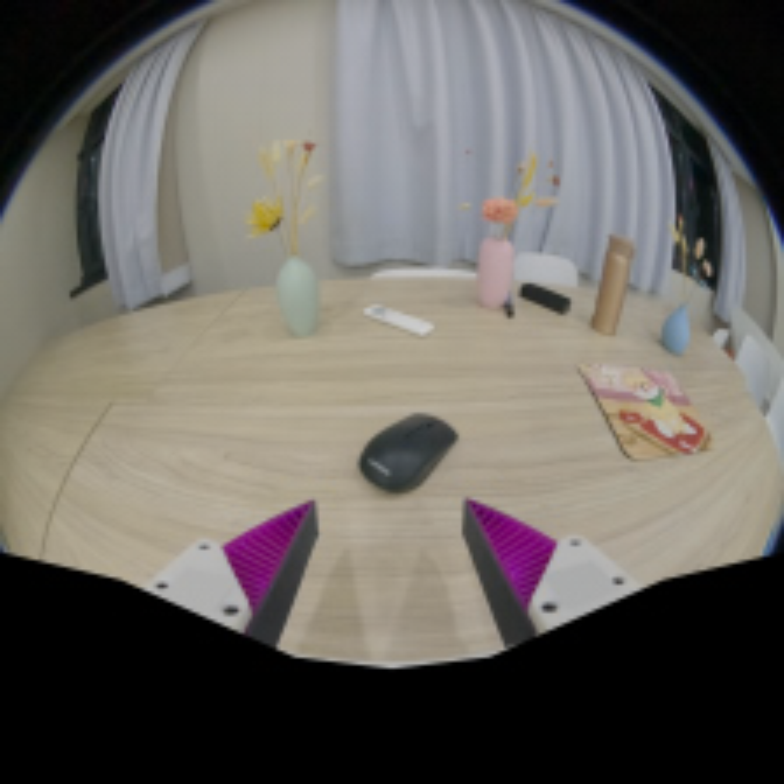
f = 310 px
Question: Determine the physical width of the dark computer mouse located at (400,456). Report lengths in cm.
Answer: 5.8 centimeters

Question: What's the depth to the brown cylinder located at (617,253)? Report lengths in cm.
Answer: That's 42.3 centimeters.

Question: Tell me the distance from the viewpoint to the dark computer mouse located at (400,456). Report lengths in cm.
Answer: 26.4 centimeters, roughly.

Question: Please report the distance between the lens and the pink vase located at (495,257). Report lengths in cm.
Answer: 52.1 centimeters or so.

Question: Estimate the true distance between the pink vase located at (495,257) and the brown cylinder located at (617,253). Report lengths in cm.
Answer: They're about 26.1 centimeters apart.

